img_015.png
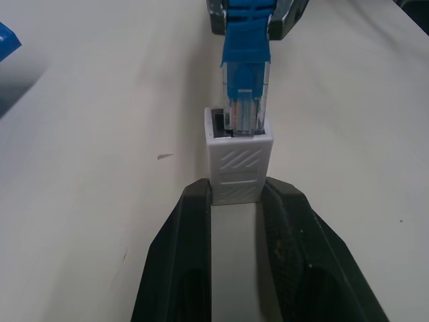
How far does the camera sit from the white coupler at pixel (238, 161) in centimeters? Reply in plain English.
Roughly 8.4 centimeters.
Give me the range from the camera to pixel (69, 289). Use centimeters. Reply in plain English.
8.6 centimeters, roughly.
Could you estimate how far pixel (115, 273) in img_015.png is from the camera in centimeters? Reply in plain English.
8.9 centimeters or so.
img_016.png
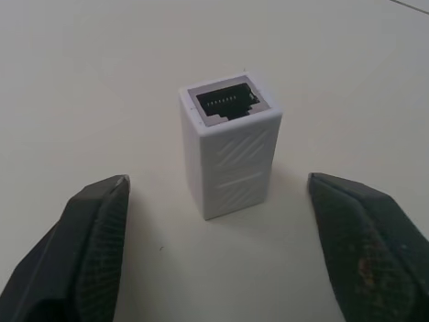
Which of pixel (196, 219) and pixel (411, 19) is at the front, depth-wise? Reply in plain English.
Closer: pixel (196, 219)
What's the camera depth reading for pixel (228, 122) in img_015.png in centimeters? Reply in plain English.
Roughly 7.9 centimeters.
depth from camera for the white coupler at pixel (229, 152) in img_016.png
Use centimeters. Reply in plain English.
Depth: 8.7 centimeters.
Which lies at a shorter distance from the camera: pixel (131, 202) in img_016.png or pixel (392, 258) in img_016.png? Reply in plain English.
Pixel (392, 258) in img_016.png.
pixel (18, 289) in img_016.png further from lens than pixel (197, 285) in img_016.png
no
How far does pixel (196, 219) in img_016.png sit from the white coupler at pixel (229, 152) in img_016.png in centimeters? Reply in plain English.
approx 2.5 centimeters
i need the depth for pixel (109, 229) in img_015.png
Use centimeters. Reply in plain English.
Roughly 9.8 centimeters from the viewpoint.
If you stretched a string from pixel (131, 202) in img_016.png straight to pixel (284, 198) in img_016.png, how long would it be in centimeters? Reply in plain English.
Around 4.5 centimeters, point to point.
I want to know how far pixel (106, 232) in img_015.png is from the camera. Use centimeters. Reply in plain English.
It's 9.7 centimeters away.
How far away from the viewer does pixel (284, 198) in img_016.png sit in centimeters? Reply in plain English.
Close to 10.7 centimeters.
